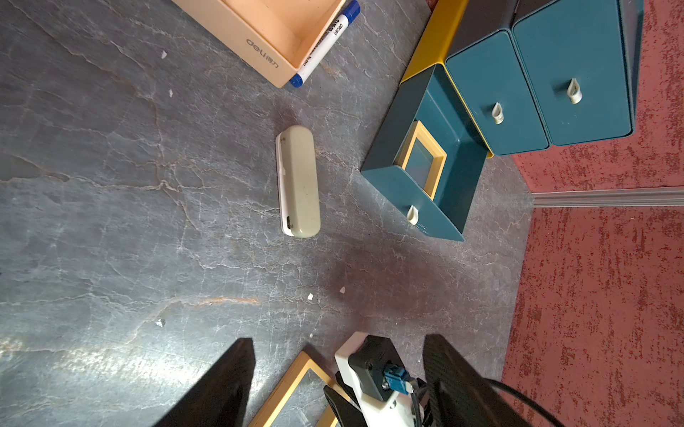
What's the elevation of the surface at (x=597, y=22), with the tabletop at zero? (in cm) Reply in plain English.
Relative to the tabletop, the height of the surface at (x=597, y=22) is 21.3cm.
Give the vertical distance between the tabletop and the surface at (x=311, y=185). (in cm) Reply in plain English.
Measured up from the tabletop, the surface at (x=311, y=185) is at 4.0cm.
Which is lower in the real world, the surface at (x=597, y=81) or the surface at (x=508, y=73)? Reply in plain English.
The one that's lower is the surface at (x=508, y=73).
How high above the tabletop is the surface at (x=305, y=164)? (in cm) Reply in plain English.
Measured up from the tabletop, the surface at (x=305, y=164) is at 3.9cm.
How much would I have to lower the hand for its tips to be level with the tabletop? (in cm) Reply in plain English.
The tool tip's height over the tabletop is 17.5cm.
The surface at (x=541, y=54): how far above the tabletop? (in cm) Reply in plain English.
Relative to the tabletop, the height of the surface at (x=541, y=54) is 17.0cm.
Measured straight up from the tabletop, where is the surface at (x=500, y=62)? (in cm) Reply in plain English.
Relative to the tabletop, the height of the surface at (x=500, y=62) is 13.5cm.
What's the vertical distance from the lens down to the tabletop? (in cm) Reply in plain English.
The camera is 25.1cm above the tabletop.
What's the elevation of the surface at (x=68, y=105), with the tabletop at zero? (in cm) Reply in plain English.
The surface at (x=68, y=105) is 0.0cm above the tabletop.
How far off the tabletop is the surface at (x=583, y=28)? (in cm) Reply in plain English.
Relative to the tabletop, the height of the surface at (x=583, y=28) is 20.4cm.
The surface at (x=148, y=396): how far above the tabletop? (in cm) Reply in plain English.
The surface at (x=148, y=396) is 0.0cm above the tabletop.
